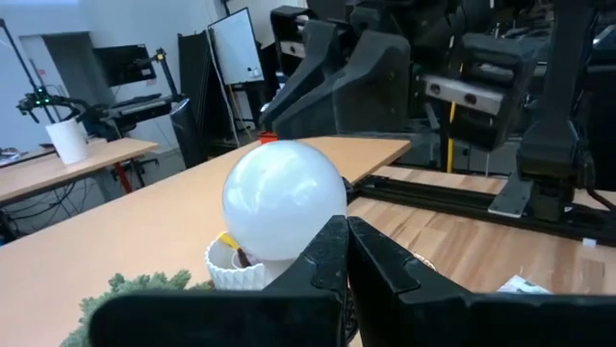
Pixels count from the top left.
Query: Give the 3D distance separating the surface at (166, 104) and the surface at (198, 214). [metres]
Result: 2.500 m.
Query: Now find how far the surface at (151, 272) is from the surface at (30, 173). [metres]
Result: 1.862 m.
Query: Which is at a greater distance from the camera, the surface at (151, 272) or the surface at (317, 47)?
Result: The surface at (151, 272).
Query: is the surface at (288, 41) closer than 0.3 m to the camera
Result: Yes.
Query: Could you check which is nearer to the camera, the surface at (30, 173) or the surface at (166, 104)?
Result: The surface at (30, 173).
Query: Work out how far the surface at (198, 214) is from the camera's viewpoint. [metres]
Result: 0.842 m.
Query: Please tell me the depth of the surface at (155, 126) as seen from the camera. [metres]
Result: 3.426 m.
